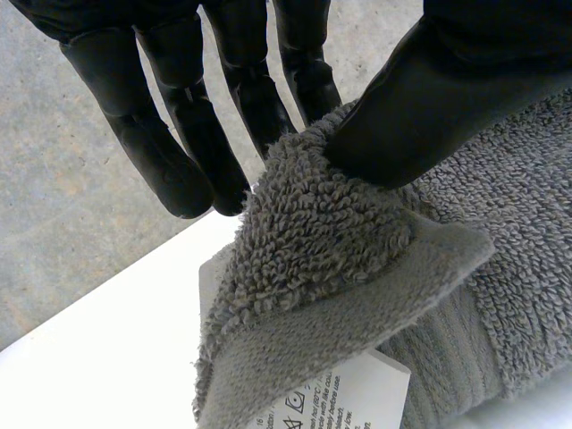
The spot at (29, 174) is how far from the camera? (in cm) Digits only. 48.1
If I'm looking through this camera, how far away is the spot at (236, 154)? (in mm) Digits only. 588
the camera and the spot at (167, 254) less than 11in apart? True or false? false
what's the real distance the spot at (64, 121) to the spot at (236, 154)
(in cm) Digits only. 24.9
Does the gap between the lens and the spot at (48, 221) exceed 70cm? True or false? false
